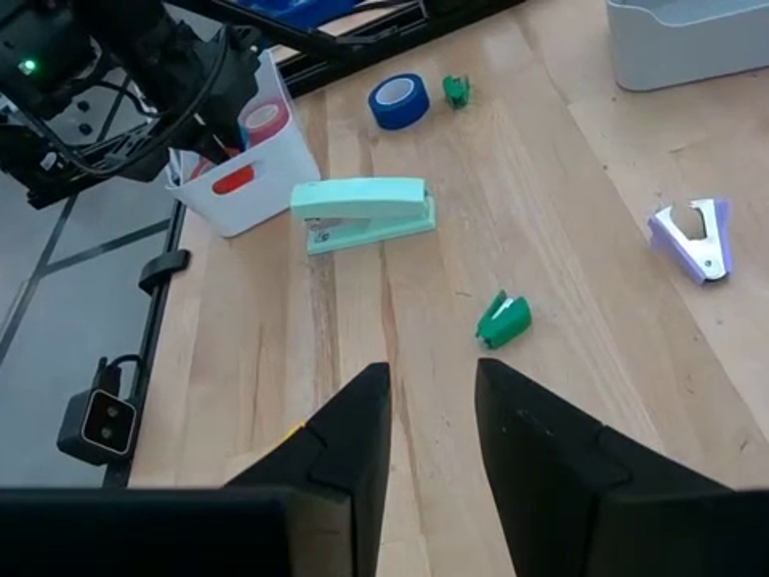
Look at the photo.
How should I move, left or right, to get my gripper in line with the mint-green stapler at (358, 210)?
Left.
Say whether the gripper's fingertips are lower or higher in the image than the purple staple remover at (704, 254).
Lower.
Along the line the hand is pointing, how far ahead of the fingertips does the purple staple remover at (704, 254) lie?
21.2 cm.
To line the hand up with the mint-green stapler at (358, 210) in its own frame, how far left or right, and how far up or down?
3.0 cm to the left, 3.2 cm down.
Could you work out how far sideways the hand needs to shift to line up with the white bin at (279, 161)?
10.6 cm to the left.
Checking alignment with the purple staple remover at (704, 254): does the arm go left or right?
Right.
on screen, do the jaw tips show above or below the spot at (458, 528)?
Above.
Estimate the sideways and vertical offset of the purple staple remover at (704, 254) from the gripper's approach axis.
19.0 cm to the right, 3.5 cm down.
